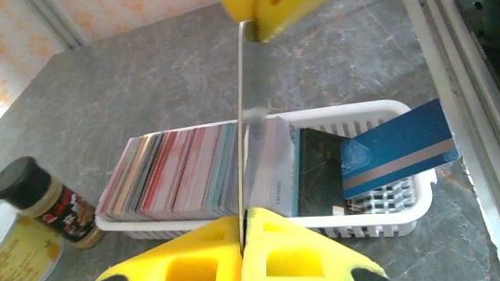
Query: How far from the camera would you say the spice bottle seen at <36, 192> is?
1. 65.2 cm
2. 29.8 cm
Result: 2
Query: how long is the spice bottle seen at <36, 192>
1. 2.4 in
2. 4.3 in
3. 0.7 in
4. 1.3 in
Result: 2
